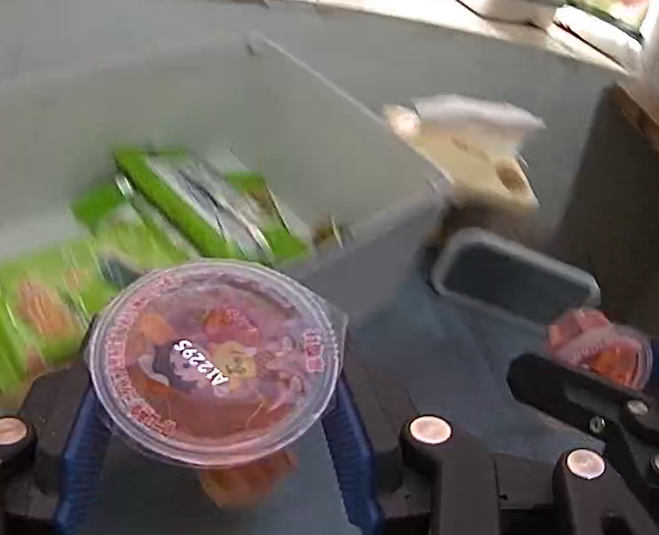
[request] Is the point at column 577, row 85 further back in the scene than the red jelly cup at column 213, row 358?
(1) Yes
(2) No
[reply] 1
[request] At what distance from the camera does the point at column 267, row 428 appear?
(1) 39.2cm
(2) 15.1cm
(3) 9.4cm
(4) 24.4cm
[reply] 3
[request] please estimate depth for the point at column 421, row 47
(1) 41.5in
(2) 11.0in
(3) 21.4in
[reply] 3
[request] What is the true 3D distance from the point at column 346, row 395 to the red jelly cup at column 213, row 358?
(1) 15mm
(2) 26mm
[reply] 2
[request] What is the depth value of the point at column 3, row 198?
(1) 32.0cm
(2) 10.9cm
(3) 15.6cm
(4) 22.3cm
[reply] 1
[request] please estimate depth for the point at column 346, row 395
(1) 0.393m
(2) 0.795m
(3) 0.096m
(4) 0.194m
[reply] 3
